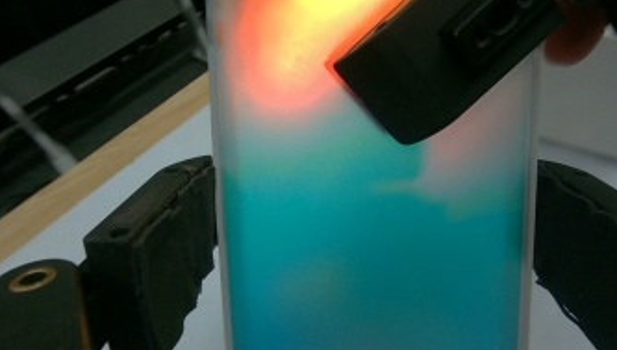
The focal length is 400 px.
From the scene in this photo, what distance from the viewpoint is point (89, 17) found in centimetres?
151.3

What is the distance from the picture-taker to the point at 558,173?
8.3 cm

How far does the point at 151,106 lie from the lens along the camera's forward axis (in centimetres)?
177.9

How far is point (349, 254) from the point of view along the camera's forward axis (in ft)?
0.276

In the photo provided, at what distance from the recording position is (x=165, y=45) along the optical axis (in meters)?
2.168

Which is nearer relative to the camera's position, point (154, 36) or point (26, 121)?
point (26, 121)

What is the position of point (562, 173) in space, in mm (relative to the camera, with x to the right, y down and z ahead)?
(54, 0, 83)

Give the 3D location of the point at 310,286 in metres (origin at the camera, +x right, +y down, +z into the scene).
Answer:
(0.001, 0.023, 0.085)

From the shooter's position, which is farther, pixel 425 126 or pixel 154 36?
pixel 154 36

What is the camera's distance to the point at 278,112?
0.270ft

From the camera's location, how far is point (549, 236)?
0.270ft

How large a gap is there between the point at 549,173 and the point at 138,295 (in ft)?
0.275

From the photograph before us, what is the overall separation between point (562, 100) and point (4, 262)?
0.449 metres

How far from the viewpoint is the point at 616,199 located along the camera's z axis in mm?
72

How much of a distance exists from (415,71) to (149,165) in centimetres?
35.8

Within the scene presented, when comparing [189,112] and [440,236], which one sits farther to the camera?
[189,112]

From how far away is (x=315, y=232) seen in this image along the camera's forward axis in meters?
0.084

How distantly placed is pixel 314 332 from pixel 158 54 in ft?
7.418

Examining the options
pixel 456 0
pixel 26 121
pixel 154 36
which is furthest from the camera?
pixel 154 36

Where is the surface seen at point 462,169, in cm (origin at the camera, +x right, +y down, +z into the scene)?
(3.2, -0.1, 8.2)

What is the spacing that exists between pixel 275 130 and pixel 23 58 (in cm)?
169.5

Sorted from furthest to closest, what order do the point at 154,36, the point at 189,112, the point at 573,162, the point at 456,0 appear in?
1. the point at 154,36
2. the point at 189,112
3. the point at 573,162
4. the point at 456,0

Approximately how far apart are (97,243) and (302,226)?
3.7cm
